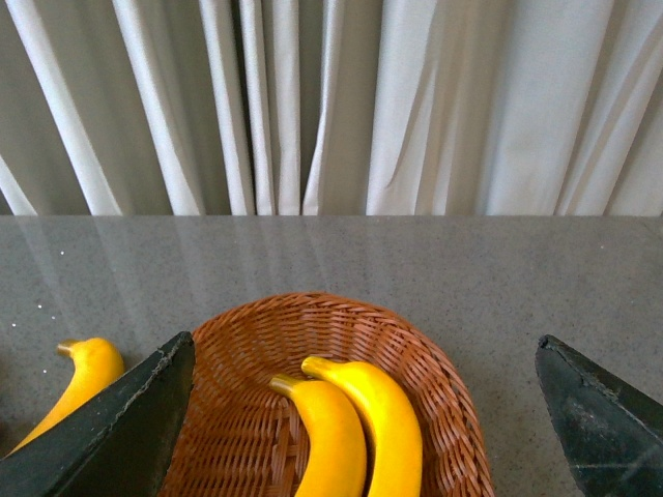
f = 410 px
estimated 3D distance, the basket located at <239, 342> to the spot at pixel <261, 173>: 0.325m
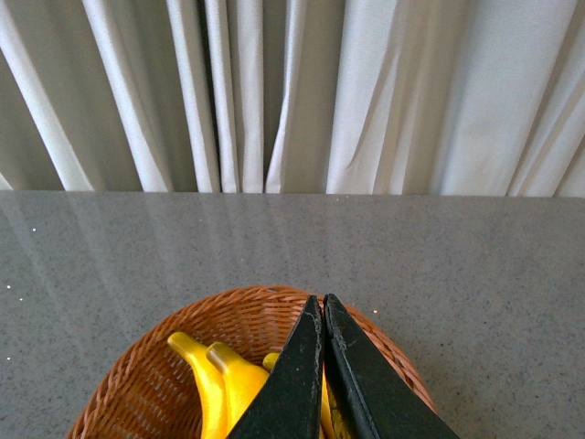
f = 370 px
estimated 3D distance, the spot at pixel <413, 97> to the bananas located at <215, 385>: 0.434m
